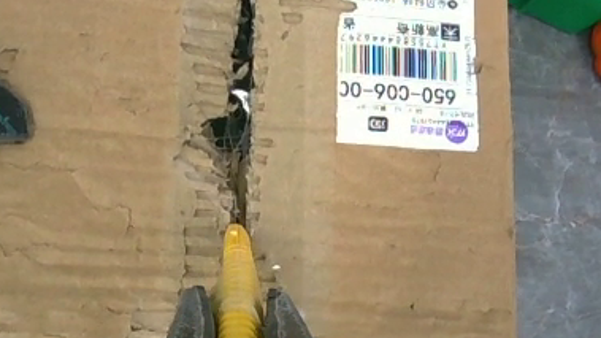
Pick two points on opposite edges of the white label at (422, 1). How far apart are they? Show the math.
Actual size ~ 4.4 cm
Edges: (351, 2), (474, 1)
Size in the image = sqrt((474 - 351)**2 + (2 - 1)**2) = 123 px
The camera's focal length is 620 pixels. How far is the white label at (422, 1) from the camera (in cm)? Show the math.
Distance = focal length * actual size / size in the image = 620 * 4.4 / 123 = 22.2 cm
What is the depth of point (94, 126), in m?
0.199
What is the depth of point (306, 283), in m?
0.197
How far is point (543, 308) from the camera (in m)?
0.402
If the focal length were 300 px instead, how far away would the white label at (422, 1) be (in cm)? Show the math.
Distance = focal length * actual size / size in the image = 300 * 4.4 / 123 = 10.7 cm
